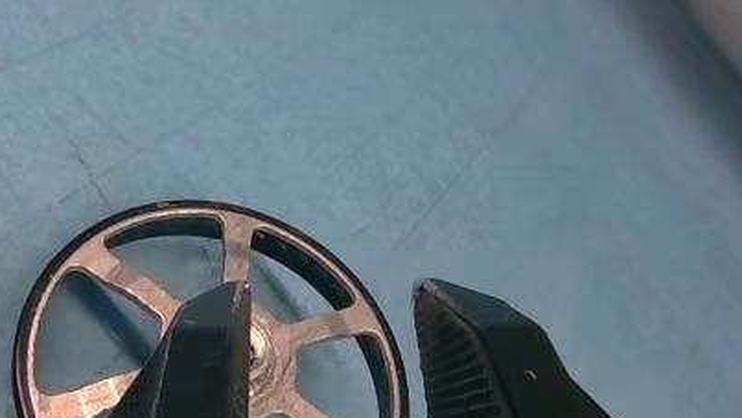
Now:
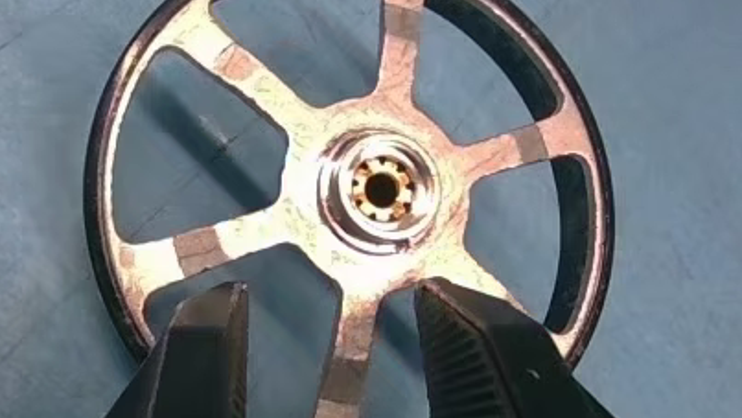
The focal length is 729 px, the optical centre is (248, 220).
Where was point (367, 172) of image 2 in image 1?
hidden
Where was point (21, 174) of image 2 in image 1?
out of view
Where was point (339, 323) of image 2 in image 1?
out of view
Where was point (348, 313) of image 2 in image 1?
out of view
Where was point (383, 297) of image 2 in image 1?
out of view
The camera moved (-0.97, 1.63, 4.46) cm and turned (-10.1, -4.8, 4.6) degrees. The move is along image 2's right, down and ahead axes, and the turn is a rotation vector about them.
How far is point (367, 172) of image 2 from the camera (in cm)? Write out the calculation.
Same point in image 1: hidden, so can't triangulate
Estimated depth ~ 11.2 cm
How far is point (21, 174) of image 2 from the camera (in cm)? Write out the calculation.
Same point in image 1: out of view, so can't triangulate
Estimated depth ~ 12.4 cm
